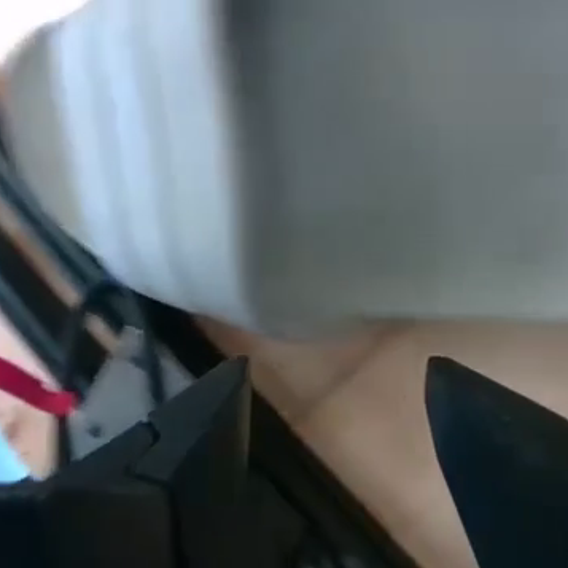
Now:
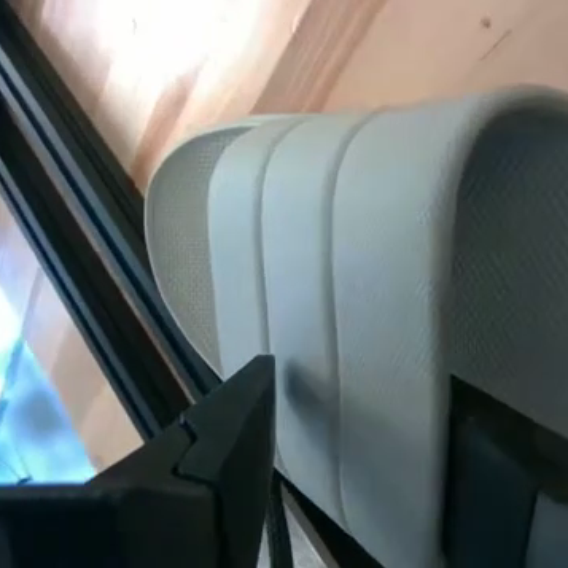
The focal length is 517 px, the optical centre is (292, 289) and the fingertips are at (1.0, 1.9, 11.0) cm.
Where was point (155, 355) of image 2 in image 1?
[32, 270]
